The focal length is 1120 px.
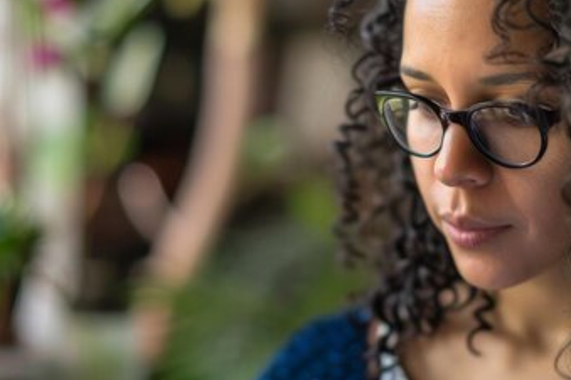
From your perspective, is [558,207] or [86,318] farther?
[86,318]

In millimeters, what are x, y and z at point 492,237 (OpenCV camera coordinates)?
(173, 40, 930)

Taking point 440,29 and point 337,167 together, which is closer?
point 440,29

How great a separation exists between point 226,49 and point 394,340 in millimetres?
1595

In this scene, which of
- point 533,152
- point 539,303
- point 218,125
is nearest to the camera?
point 533,152

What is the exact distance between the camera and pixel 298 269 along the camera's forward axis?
2662 mm

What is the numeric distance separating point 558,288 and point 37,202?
173cm

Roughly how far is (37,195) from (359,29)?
1.55m

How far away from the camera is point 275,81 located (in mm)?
4346

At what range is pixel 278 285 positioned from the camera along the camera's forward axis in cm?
262

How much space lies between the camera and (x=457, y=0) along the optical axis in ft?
3.02

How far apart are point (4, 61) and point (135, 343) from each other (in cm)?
68

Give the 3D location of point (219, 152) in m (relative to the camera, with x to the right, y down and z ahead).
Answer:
(-0.16, -0.09, 2.69)

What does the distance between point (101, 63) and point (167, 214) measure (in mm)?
816

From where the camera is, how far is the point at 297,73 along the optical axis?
4.29 meters

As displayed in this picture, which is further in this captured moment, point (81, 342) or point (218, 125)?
point (218, 125)

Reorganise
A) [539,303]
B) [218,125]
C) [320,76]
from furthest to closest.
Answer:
[320,76] > [218,125] > [539,303]

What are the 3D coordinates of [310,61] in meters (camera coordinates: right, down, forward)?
(0.10, -0.49, 4.25)

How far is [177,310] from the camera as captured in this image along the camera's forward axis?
250 cm

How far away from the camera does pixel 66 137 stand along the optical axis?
2.55 meters

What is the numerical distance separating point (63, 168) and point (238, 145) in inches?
16.2

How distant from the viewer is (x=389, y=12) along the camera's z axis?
1.15 metres

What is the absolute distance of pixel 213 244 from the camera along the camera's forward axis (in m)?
2.66
